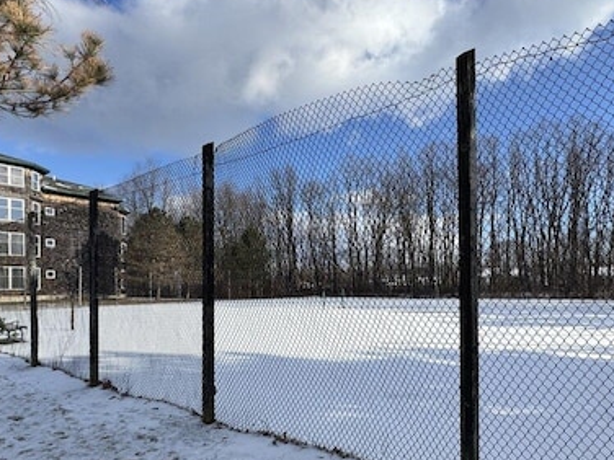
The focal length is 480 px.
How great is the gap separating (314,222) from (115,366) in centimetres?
518

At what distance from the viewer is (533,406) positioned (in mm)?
4420

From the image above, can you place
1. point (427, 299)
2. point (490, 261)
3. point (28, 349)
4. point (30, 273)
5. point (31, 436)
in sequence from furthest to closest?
point (28, 349)
point (30, 273)
point (31, 436)
point (427, 299)
point (490, 261)

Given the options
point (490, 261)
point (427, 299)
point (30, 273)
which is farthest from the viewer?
point (30, 273)

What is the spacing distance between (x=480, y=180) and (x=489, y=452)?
212 cm

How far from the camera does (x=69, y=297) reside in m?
10.1

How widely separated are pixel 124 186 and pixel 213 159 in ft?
6.00

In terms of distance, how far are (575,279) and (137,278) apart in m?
6.55

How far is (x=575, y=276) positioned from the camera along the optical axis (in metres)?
2.71

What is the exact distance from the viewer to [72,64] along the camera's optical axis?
14.5ft

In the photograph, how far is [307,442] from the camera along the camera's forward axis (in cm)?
367

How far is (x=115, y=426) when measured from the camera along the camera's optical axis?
437cm

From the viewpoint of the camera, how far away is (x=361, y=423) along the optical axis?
13.7 feet

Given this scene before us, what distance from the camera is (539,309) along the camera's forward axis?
281cm

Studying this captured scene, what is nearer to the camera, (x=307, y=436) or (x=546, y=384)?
(x=307, y=436)

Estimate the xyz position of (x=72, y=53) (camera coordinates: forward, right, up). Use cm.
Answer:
(443, -182, 138)

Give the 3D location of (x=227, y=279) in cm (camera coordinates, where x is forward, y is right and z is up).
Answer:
(480, -73, -50)

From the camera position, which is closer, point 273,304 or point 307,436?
point 307,436

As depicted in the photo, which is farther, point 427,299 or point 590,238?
point 427,299

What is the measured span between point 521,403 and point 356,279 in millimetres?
2428

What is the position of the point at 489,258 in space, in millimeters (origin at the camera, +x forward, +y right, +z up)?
(2606, 1033, -161)

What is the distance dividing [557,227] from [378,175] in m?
1.22

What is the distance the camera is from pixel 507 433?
12.4ft
